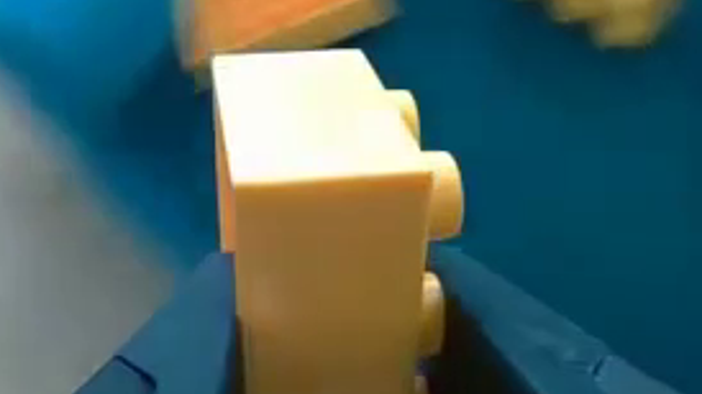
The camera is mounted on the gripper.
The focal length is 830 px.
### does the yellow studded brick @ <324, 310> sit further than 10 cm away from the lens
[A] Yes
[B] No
B

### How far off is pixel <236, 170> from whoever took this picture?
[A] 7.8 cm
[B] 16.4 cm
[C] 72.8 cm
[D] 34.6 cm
A

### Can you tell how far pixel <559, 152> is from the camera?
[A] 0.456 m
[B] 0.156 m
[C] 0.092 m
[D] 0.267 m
D

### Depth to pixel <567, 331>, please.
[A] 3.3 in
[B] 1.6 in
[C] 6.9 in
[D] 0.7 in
A

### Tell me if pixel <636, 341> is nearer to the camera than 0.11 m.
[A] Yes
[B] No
B

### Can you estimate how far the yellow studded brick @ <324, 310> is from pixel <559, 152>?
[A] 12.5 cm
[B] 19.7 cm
B

